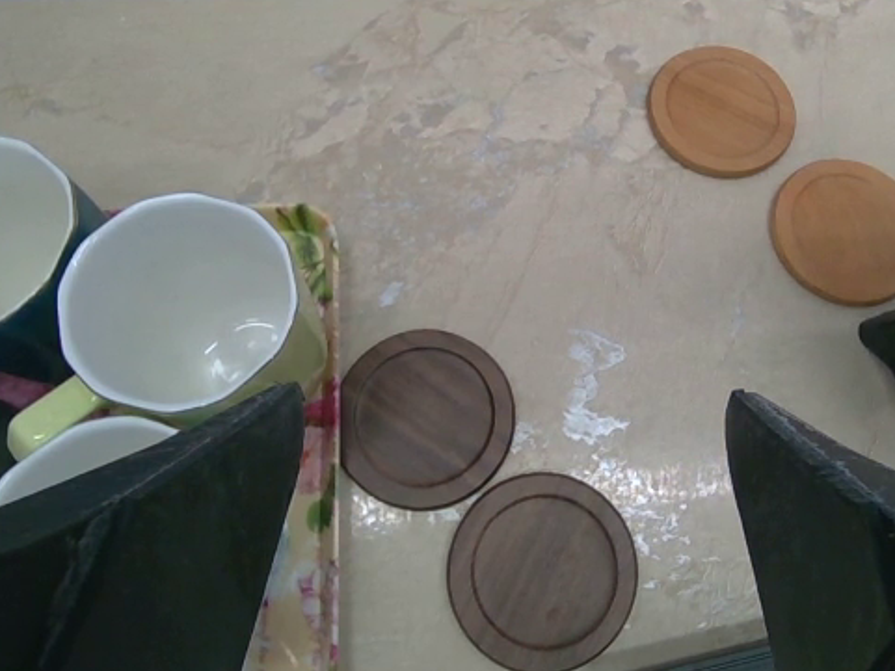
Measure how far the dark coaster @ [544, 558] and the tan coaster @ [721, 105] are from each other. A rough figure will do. 28cm.
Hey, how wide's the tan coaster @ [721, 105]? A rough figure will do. 9cm.
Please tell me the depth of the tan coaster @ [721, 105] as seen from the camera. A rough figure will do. 44cm.
